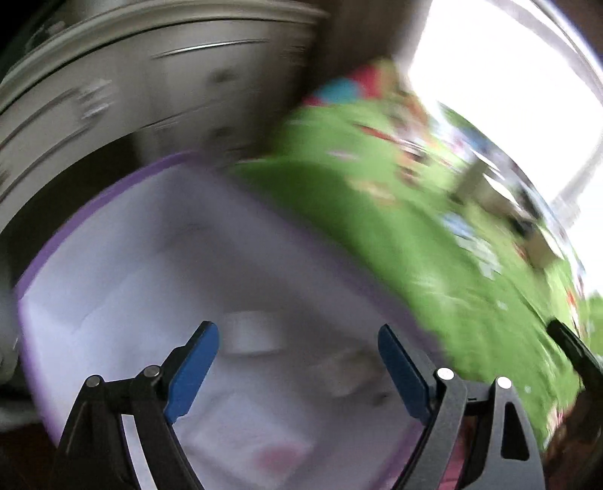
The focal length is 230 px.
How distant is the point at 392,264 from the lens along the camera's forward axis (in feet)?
0.523

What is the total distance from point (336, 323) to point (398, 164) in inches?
8.16

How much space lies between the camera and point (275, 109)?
1.421 feet

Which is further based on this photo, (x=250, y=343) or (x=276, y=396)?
(x=250, y=343)

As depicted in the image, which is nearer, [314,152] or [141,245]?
[314,152]

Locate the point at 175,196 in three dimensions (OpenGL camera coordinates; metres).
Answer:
(-0.140, 0.073, -0.233)

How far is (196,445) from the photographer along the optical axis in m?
0.150

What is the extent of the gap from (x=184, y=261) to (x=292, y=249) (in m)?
0.153

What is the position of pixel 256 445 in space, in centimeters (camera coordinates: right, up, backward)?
(-3.6, -16.3, -15.4)

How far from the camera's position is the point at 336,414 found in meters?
0.182

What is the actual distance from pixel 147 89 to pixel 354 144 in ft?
0.944

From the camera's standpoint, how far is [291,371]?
20.5 cm

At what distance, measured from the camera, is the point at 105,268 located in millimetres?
201

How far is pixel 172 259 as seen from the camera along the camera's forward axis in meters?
0.258

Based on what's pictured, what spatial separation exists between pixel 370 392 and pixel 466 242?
0.191 metres

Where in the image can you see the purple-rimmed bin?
(94,211)

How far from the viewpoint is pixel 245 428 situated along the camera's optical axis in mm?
163

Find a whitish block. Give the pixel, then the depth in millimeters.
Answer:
[253,334], 225 millimeters

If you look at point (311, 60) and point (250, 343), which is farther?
point (311, 60)
